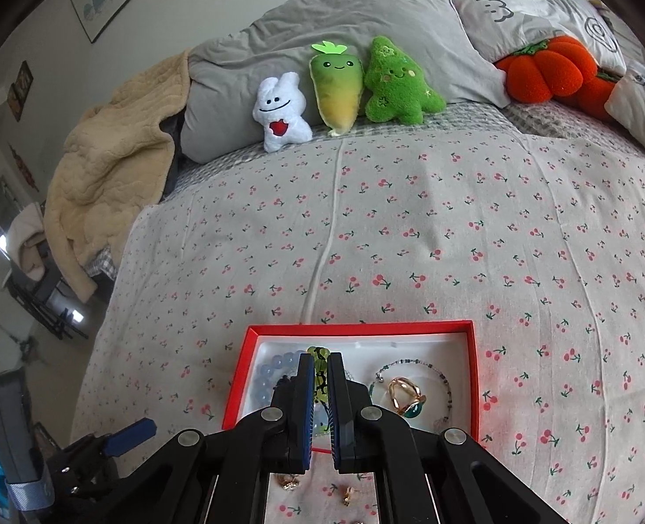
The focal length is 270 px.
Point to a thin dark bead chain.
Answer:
(447, 391)

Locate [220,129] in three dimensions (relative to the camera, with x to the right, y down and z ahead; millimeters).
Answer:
(-271, -363, 629)

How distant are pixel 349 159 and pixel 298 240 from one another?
14.5 centimetres

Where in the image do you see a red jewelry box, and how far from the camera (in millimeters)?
(473, 370), 144 millimeters

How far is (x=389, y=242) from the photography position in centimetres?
29.6

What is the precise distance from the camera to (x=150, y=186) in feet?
2.192

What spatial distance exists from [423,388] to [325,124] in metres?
0.546

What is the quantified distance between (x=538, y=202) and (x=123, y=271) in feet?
2.721

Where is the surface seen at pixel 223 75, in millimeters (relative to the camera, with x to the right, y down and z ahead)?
(-272, -533, 591)

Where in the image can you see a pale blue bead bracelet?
(267,376)

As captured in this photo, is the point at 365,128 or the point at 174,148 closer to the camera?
the point at 365,128

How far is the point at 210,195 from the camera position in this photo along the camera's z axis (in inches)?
18.20

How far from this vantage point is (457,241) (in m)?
0.265

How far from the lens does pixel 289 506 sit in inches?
5.94

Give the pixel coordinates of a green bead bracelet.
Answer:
(320, 370)

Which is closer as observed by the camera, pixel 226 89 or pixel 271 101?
pixel 271 101

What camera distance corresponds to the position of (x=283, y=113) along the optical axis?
1.678 feet

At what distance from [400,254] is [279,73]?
548mm

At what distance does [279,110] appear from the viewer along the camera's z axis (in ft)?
1.668

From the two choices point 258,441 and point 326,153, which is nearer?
point 258,441

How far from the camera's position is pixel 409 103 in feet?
1.447
